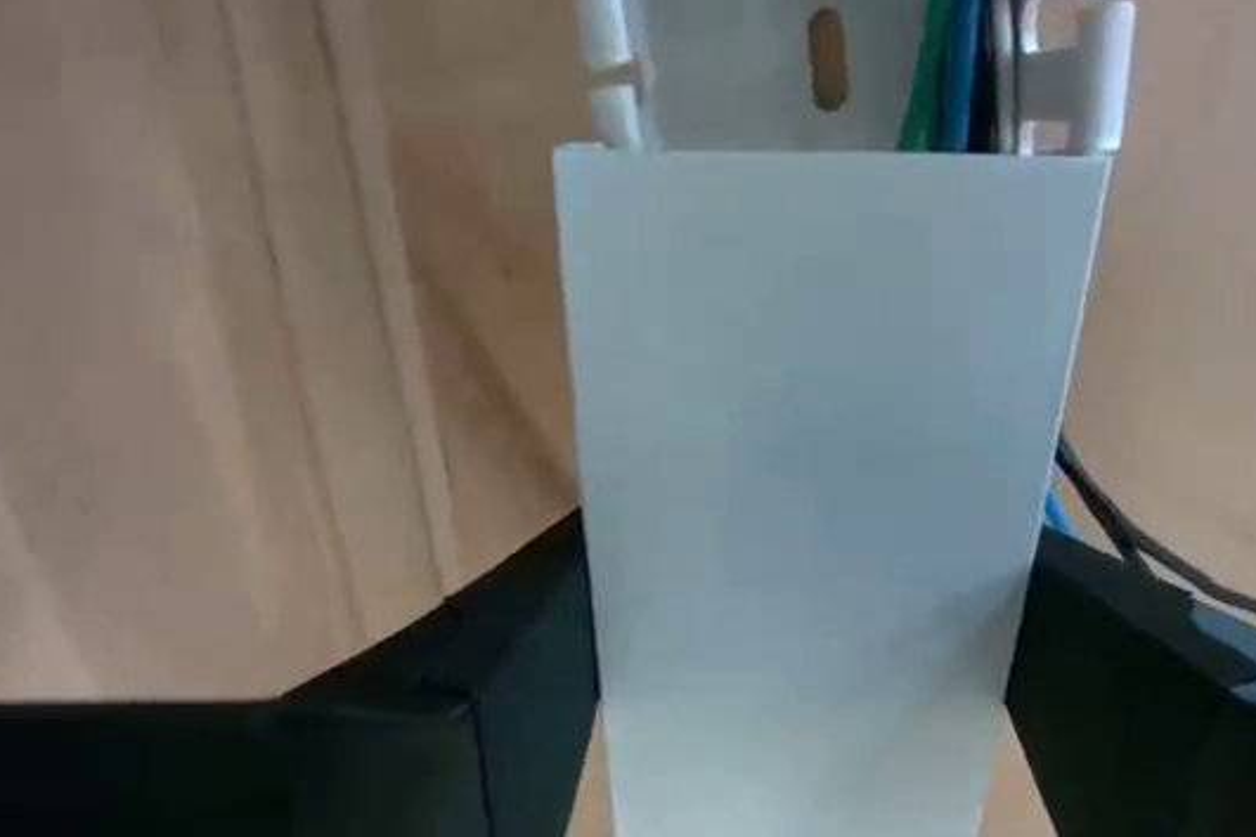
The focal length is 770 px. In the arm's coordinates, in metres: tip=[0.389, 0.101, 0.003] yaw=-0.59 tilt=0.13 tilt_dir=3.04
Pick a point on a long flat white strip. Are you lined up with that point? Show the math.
Long flat white strip: pixel (812, 497)
Spot straight below the gripper: (813, 541)
Error right in the image ≈ 0.000 m
Error up in the image ≈ 0.020 m
Image right, in the arm's axes = (cos(yaw), sin(yaw)) = (cos(-0.59), sin(-0.59)) = (0.831, -0.556)
Image up, in the arm's axes = (-sin(yaw), cos(yaw)) = (0.556, 0.831)
Move = error right · image right + error up · image up = 0.000 · (0.831, -0.556) + 0.020 · (0.556, 0.831) = (0.011, 0.017) m
Target = tip + move = (0.389, 0.101) + (0.011, 0.017) = (0.400, 0.118) m
Length of the move = √(0.011² + 0.017²) = 0.02025 m
Lined up (within 0.02 m)? 0.02025 ≥ 0.02, so no
